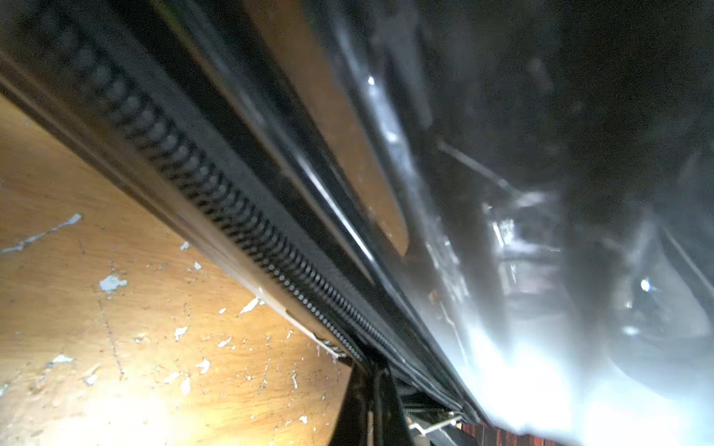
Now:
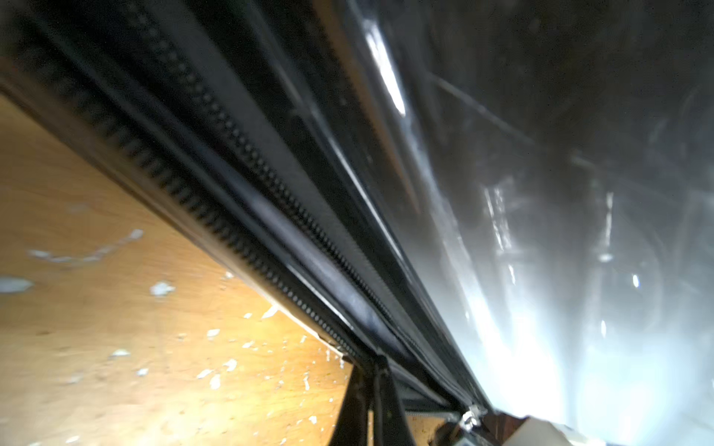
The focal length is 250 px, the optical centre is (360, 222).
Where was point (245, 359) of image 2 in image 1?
[221, 359]
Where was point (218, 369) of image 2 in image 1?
[189, 372]
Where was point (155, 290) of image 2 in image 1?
[103, 285]
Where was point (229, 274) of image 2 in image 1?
[198, 266]
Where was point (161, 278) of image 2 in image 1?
[110, 271]
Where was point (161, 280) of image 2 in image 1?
[110, 273]
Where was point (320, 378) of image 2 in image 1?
[310, 376]
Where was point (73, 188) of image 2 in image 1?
out of view
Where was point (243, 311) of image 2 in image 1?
[216, 306]
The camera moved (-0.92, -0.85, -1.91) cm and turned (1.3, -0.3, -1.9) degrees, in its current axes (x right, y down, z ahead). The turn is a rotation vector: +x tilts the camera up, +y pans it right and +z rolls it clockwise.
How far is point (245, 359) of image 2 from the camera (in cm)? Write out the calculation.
Match in image 1: (221, 359)
Lens distortion: small, but non-square pixels can throw off triangulation
Estimated depth ≈ 17.7 cm
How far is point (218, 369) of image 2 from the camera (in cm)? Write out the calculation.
Match in image 1: (189, 372)
Lens distortion: small, but non-square pixels can throw off triangulation
Estimated depth ≈ 16.3 cm
